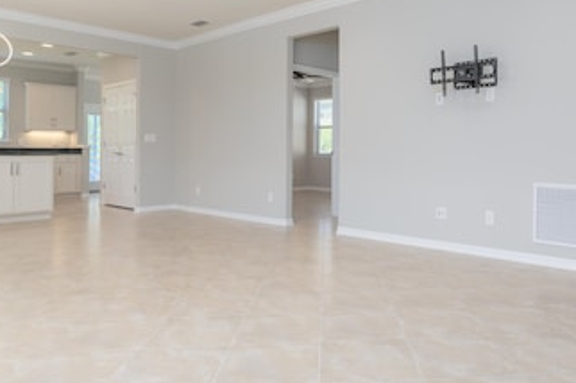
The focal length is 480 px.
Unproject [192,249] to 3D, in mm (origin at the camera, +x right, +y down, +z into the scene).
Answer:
(-849, 528, 4889)

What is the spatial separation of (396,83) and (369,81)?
0.36 m

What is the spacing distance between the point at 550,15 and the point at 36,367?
13.2 ft

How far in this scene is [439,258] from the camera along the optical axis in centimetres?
412

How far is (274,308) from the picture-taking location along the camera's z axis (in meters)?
3.00

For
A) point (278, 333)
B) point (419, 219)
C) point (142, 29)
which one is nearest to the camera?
point (278, 333)

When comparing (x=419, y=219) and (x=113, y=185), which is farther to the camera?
(x=113, y=185)

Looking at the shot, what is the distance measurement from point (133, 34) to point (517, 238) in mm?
6227

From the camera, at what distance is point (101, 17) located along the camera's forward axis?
671 centimetres

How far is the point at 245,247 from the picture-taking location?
4.89 metres

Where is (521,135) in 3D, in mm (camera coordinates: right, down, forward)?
(1982, -476, 3798)

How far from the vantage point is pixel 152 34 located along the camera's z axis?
298 inches

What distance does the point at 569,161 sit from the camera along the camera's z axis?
11.5 feet

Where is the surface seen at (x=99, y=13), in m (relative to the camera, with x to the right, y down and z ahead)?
(-2.32, -2.29, 6.53)

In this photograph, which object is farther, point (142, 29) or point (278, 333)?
point (142, 29)

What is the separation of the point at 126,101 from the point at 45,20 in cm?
161

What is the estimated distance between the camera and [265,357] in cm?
232

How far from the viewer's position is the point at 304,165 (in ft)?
37.7

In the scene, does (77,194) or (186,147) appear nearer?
(186,147)

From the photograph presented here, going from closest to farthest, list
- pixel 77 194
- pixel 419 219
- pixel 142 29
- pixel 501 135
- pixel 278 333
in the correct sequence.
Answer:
pixel 278 333, pixel 501 135, pixel 419 219, pixel 142 29, pixel 77 194

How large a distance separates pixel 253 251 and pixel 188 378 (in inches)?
101

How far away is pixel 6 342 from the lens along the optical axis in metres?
2.69

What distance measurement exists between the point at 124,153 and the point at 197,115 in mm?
1441
